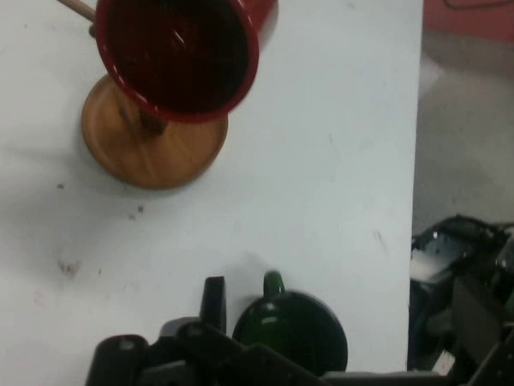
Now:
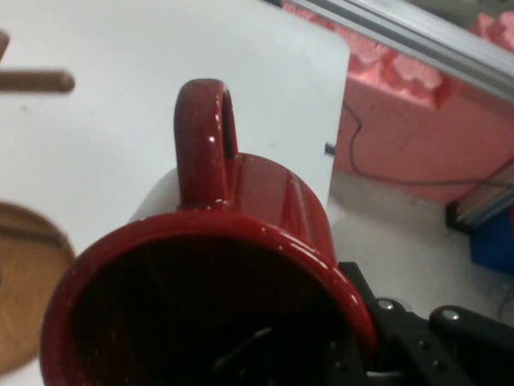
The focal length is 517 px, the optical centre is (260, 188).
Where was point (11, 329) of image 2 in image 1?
[185, 145]
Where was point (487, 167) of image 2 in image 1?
out of view
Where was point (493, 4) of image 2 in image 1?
out of view
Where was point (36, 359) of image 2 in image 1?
[207, 166]
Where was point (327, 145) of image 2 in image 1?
out of view
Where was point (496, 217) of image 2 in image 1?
out of view
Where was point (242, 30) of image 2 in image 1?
out of view
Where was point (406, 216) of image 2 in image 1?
[509, 64]
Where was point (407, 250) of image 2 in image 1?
[513, 97]
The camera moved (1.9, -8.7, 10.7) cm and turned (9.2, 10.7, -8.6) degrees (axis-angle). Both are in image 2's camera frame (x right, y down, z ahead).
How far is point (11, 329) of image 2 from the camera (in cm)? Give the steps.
In image 1: (185, 145)
Lens distortion: small
With the camera's turn undone = (185, 145) rotated by (-9.2, -10.7, 8.6) degrees = (84, 209)
Parallax in y = 209 − 329 = -120 px
Pixels from centre = 209 − 188 = 21 px
Depth = (focal length × move down − pixels from centre × move ahead) ÷ parallax = (517 × (-8.7) − 21 × 10.7) ÷ (-120) = (-4497.9 − 224.7) ÷ (-120) = -4722.6 ÷ (-120) = 39.4 cm
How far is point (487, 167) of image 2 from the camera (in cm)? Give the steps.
In image 1: out of view, so can't triangulate
Estimated depth ≈ 125.6 cm
